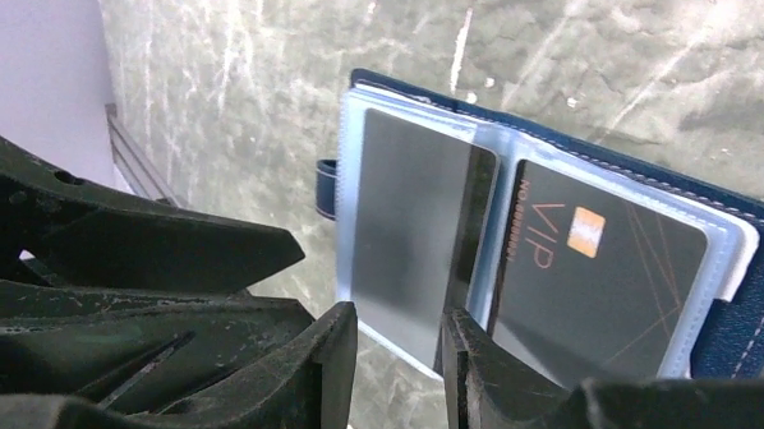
the dark VIP card at (597, 268) sideways distance from gripper: 0.047 m to the right.
range to the thin credit card at (422, 218) from gripper tips: 0.032 m.
